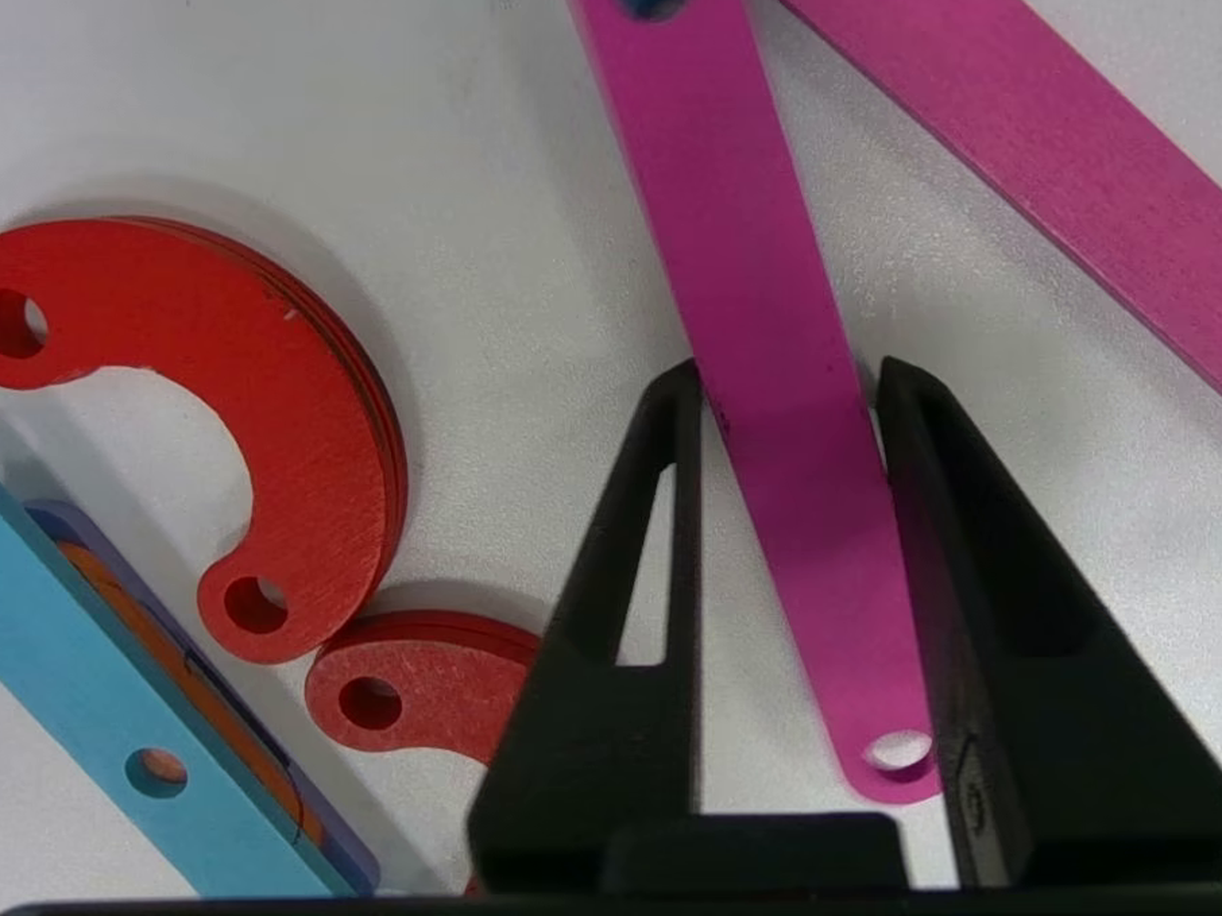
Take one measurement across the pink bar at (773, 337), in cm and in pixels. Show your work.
Real size ≈ 11.4 cm
Edge pixels: (663, 20), (931, 794)
Apparent size = √((931 − 663)² + (794 − 20)²) = 819 px
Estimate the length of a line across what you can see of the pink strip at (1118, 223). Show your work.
Real size ≈ 1.8 cm
Edge pixels: (1082, 265), (1182, 154)
Apparent size = √((1182 − 1082)² + (265 − 154)²) = 149 px
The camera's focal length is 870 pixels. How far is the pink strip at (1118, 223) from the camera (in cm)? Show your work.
Depth = focal length × real size ÷ apparent size = 870 × 1.8 ÷ 149 = 10.5 cm
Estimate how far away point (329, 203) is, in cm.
12.0
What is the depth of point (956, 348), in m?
0.12
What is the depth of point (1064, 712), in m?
0.07
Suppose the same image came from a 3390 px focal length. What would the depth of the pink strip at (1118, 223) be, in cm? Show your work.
Depth = focal length × real size ÷ apparent size = 3390 × 1.8 ÷ 149 = 41.0 cm
